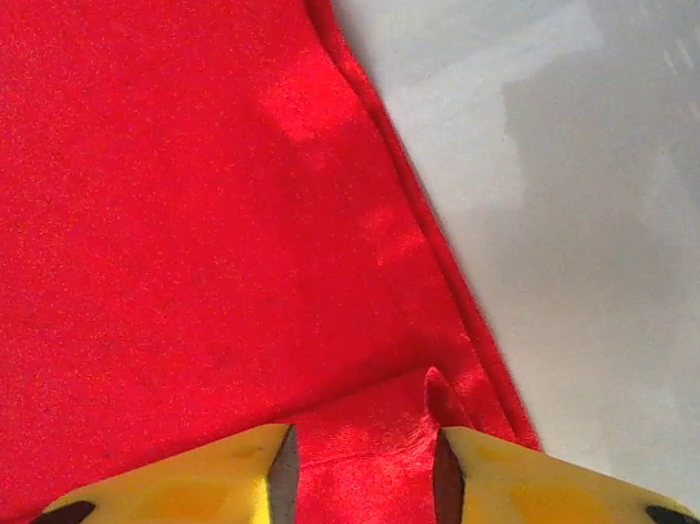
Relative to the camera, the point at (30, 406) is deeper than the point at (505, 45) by 8.8 centimeters.
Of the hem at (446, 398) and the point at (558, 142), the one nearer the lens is the point at (558, 142).
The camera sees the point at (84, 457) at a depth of 18.4 centimeters.
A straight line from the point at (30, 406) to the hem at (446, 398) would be 15.9 centimeters long.
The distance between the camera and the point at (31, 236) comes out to 16.4 centimeters.
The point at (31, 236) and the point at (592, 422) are 17.2 centimeters apart.
